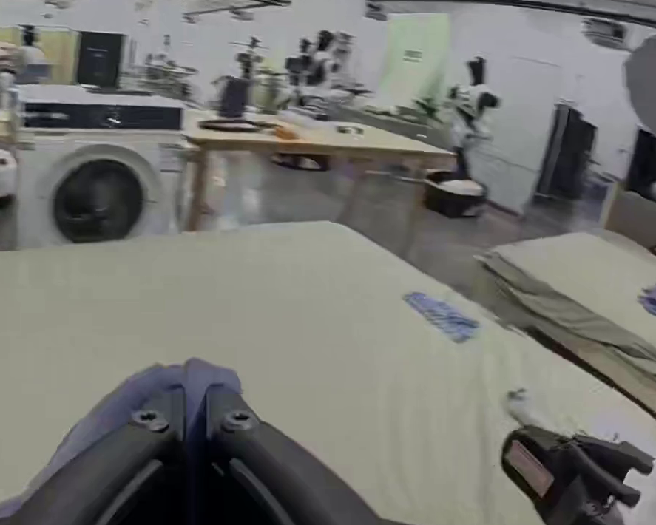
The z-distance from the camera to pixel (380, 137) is 252.0 centimetres.
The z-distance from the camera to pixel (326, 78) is 427.0 centimetres.
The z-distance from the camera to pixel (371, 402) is 66.8 centimetres.
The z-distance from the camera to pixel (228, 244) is 105.8 centimetres.
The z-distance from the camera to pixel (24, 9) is 540.7 centimetres.
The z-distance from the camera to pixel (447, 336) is 90.6 centimetres.
